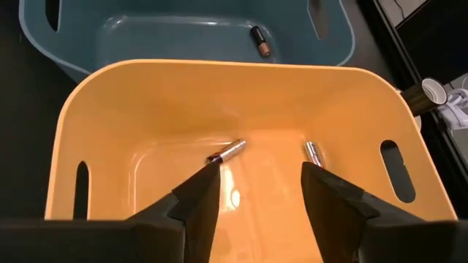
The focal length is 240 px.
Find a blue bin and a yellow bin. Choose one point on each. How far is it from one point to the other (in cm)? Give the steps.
Blue bin: at (111, 31), depth ≈ 30.4 cm
Yellow bin: at (153, 113), depth ≈ 21.8 cm
Difference across the image ≈ 14.2 cm
Depth difference = 30.4 − 21.8 = 8.6 cm
Total distance = √(difference across the image² + depth difference²) = √(14.2² + 8.6²) = 16.6 cm
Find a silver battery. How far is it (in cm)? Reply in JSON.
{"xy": [312, 152], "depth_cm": 29.7}
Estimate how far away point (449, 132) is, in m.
0.366
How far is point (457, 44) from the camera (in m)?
1.061
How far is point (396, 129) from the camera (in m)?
0.221
